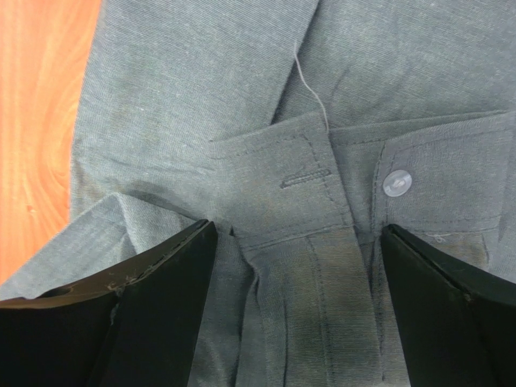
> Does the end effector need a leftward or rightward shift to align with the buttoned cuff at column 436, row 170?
right
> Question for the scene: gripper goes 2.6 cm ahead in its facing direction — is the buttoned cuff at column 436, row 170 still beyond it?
no
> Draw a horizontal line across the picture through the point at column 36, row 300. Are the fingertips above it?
yes
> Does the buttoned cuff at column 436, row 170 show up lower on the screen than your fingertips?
no
